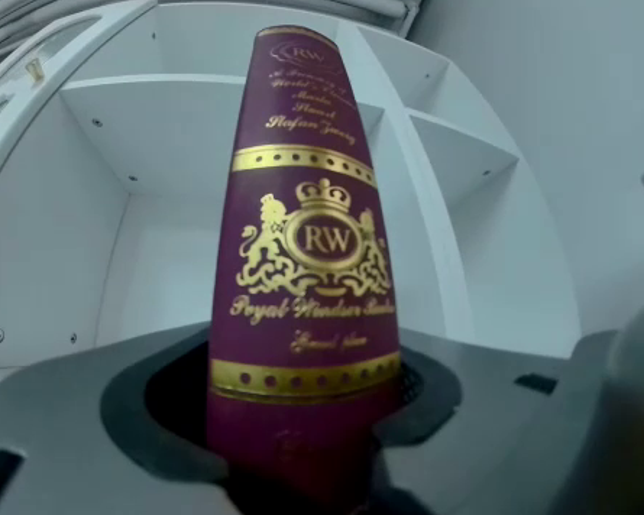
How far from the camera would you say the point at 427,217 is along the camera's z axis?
17.3cm

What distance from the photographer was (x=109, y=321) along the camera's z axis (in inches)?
9.87

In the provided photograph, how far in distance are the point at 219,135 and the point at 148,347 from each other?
24.4 centimetres

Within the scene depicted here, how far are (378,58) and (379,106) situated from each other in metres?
0.32

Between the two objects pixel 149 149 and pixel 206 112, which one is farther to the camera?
pixel 149 149

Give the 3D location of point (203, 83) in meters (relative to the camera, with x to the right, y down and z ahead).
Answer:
(-0.111, -0.166, 0.147)

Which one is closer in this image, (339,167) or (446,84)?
(339,167)

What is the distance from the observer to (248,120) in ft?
0.25

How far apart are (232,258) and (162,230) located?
34.7 cm

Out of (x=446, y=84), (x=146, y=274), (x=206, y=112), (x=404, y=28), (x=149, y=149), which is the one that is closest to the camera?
(x=206, y=112)

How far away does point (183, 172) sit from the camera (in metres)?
0.27

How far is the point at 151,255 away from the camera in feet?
0.97

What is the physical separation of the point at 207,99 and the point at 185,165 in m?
0.12

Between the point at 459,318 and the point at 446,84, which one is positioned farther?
the point at 446,84

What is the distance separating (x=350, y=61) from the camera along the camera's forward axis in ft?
0.88

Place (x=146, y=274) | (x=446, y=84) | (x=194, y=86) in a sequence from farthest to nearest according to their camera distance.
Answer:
1. (x=446, y=84)
2. (x=146, y=274)
3. (x=194, y=86)

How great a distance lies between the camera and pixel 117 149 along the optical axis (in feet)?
0.65

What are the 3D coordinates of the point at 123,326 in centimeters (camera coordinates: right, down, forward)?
(-29.8, 12.3, 25.9)

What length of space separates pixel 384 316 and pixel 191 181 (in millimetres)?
341

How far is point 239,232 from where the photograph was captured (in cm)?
6.4

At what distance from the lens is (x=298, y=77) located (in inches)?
3.08

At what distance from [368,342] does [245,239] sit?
0.157 ft

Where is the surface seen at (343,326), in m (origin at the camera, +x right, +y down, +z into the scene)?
(0.006, 0.019, 0.062)
